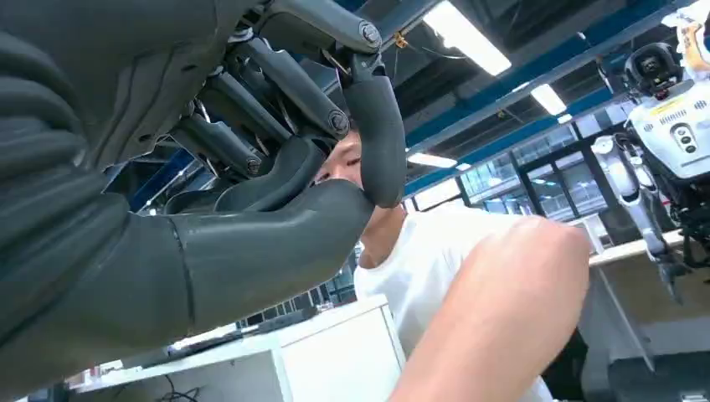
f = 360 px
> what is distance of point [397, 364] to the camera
Roughly 0.512 m.
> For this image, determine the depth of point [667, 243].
1.546 m, roughly.
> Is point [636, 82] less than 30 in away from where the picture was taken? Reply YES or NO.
NO
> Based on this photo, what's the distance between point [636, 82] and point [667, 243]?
Around 0.731 m, point to point.
